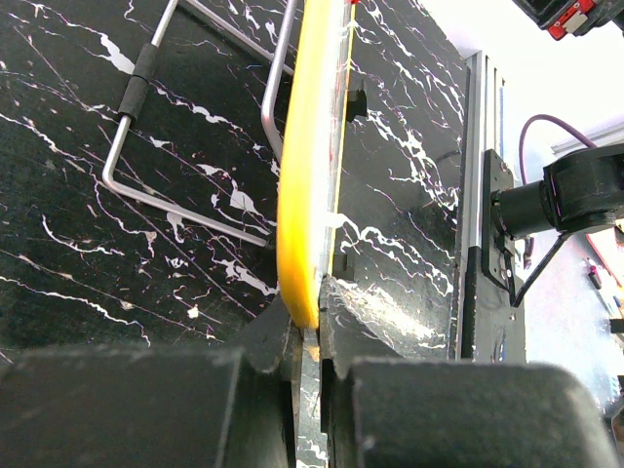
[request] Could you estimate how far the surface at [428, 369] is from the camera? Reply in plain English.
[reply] Seen from the camera, the surface at [428, 369] lies at a depth of 35mm.
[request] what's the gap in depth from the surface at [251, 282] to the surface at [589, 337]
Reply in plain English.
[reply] The range offset of the surface at [589, 337] beyond the surface at [251, 282] is 404mm.
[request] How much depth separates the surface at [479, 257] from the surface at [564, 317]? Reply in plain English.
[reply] Depth-wise, the surface at [564, 317] exceeds the surface at [479, 257] by 144mm.
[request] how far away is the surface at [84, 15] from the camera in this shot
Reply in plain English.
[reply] In camera coordinates, the surface at [84, 15] has a depth of 214mm.
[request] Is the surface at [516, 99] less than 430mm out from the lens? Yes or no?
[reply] no
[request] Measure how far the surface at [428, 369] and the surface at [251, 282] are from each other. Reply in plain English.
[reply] The distance of the surface at [428, 369] from the surface at [251, 282] is about 218mm.
